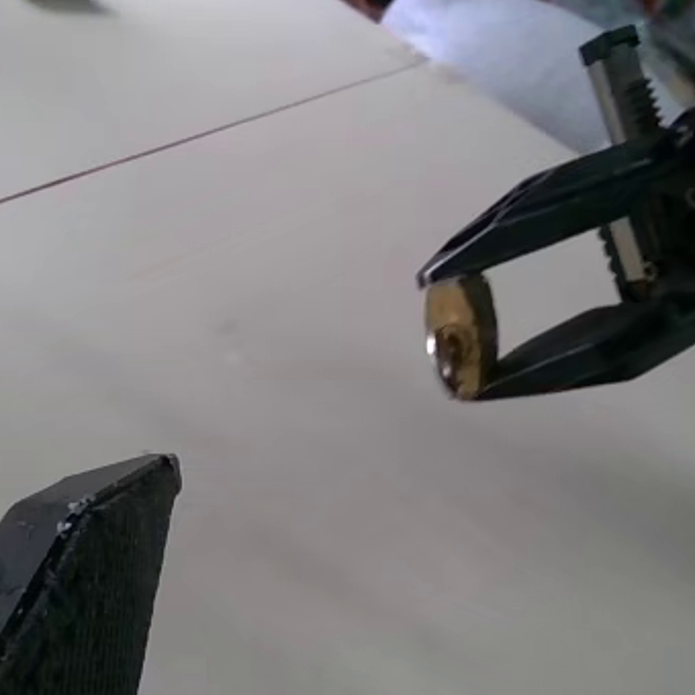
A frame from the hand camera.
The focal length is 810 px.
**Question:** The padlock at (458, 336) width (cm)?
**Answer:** 1.5

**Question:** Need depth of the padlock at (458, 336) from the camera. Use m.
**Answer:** 0.168

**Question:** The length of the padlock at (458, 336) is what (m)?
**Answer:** 0.026

